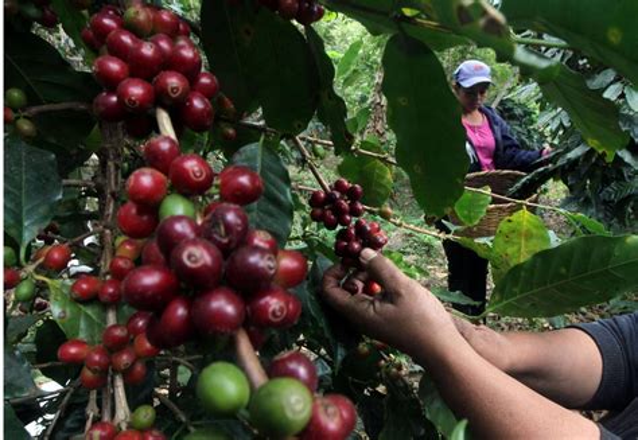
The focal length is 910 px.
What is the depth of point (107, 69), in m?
0.519
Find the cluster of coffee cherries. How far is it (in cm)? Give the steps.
Location: (112, 353)
Endpoints: (61, 361), (148, 342)
Size in pixels = sqrt((148 - 61)^2 + (361 - 342)^2) = 89 px
Physical size: about 5.1 cm
Depth = focal length * physical size / size in pixels = 910 * 5.1 / 89 = 52.1 cm
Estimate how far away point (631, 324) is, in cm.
84.9
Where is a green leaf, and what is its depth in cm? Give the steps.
Location: (424, 124)
Endpoints: (401, 35), (443, 213)
Size in pixels = sqrt((443 - 401)^2 + (213 - 35)^2) = 183 px
Physical size: about 13.1 cm
Depth = focal length * physical size / size in pixels = 910 * 13.1 / 183 = 65.1 cm
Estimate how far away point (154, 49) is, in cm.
52.1
